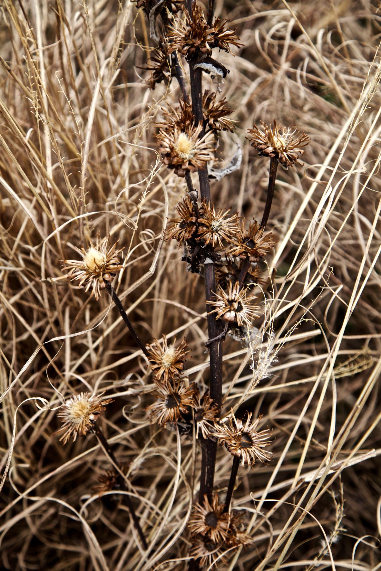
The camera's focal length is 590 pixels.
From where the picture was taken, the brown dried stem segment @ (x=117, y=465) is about 10 in away.
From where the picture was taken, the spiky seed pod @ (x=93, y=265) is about 8 in away.
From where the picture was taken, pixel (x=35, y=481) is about 12 in away.
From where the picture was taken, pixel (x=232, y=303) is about 8 in away.
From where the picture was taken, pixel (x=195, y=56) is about 8 in away.
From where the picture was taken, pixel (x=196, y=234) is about 8 in away.
